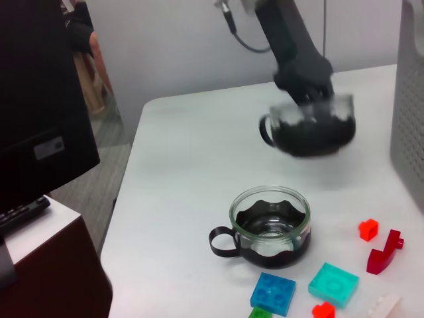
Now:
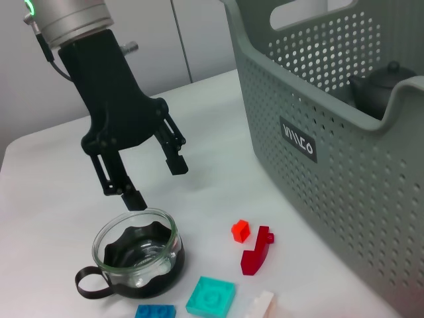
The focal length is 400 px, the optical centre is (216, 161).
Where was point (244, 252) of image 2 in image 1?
[373, 250]
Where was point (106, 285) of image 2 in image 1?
[234, 247]
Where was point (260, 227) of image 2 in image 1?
[391, 230]
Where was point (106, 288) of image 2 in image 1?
[233, 249]
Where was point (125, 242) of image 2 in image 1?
[255, 213]
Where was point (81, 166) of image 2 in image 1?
[211, 135]
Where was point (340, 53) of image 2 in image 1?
out of view
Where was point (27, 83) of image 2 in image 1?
[172, 51]
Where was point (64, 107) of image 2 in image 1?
[198, 78]
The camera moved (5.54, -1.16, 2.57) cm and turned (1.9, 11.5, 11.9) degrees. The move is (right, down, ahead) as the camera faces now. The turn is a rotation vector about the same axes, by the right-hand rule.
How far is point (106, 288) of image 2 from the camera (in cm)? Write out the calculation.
Match in image 1: (233, 249)
Lens distortion: small
With the camera's turn undone = (233, 249) rotated by (-1.9, -11.5, -11.9) degrees = (172, 267)
Parallax in x = 172 − 106 = 66 px
Pixels from centre = 172 − 216 = -44 px
Depth = (focal length × move right − pixels from centre × move ahead) ÷ parallax = (400 × 5.54 − (-44) × 2.57) ÷ 66 = (2216 − (-113.08)) ÷ 66 = 2329.08 ÷ 66 = 35.3 cm
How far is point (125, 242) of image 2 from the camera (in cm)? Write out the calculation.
Match in image 1: (255, 213)
Lens distortion: small
With the camera's turn undone = (255, 213) rotated by (-1.9, -11.5, -11.9) degrees = (186, 226)
Parallax in x = 186 − 125 = 61 px
Pixels from centre = 186 − 216 = -30 px
Depth = (focal length × move right − pixels from centre × move ahead) ÷ parallax = (400 × 5.54 − (-30) × 2.57) ÷ 61 = (2216 − (-77.1)) ÷ 61 = 2293.1 ÷ 61 = 37.6 cm
